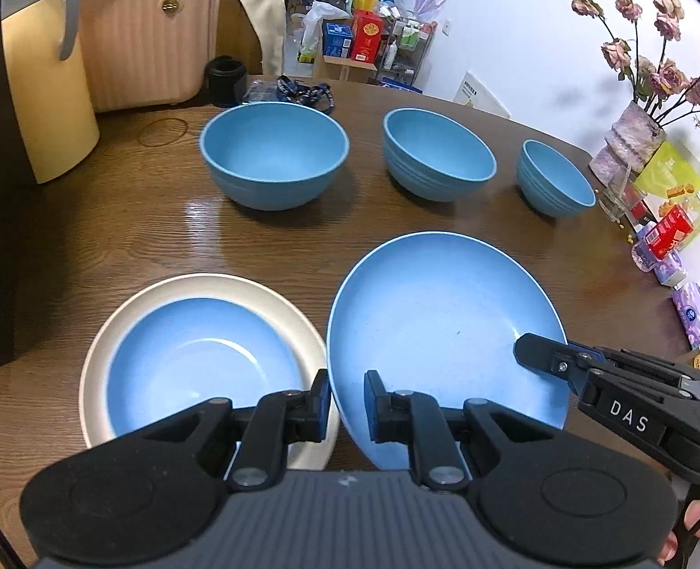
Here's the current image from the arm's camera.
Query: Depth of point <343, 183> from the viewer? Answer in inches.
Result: 15.9 in
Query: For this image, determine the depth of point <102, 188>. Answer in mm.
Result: 323 mm
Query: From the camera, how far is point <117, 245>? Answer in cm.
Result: 28.9 cm
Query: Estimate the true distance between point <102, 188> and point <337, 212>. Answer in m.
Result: 0.300 m
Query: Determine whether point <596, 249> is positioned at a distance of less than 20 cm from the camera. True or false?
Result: False
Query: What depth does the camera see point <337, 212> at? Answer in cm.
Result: 37.5 cm
